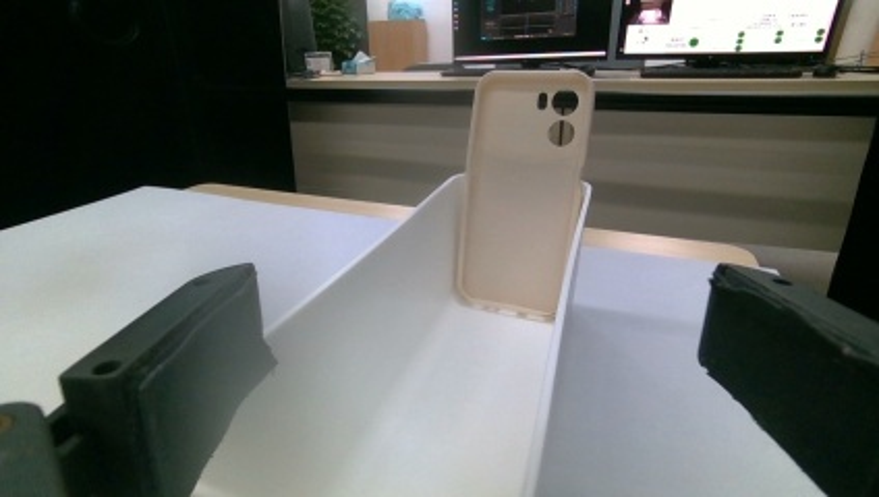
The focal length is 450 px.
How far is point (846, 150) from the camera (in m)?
1.218
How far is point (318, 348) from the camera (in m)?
0.183
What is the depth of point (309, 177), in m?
1.884
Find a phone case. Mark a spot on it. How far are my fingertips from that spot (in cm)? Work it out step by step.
Where the fingertips would meet: pixel (474, 273), depth: about 11.2 cm
Phone case: pixel (531, 104), depth: about 31.1 cm
Ahead = object depth - fingertip depth = 31.1 - 11.2 = 19.9 cm
Right of the fingertips: about 5.6 cm
Down from the fingertips: about -10.6 cm
Total distance = sqrt(ahead^2 + right^2 + down^2) = sqrt(19.9^2 + 5.6^2 + (-10.6)^2) = 23.2 cm
